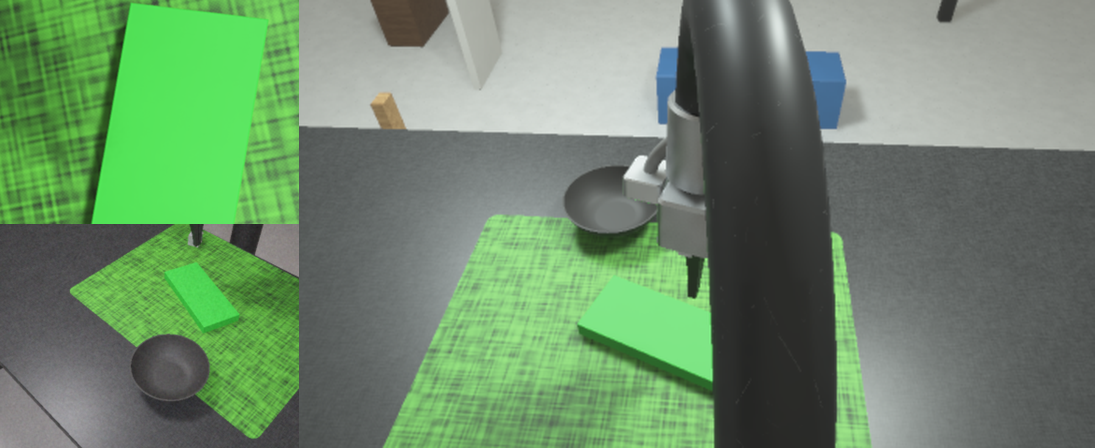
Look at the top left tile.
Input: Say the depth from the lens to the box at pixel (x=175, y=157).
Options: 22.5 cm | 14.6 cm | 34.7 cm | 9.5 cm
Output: 22.5 cm
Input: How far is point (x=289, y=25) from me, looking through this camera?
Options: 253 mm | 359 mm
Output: 253 mm
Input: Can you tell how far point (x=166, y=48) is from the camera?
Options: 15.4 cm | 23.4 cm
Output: 23.4 cm
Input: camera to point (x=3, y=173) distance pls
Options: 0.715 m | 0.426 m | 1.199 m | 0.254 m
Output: 0.254 m
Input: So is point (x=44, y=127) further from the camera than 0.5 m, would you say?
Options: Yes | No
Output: No
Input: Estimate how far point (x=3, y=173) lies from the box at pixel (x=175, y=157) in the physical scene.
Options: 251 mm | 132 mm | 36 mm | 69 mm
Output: 132 mm
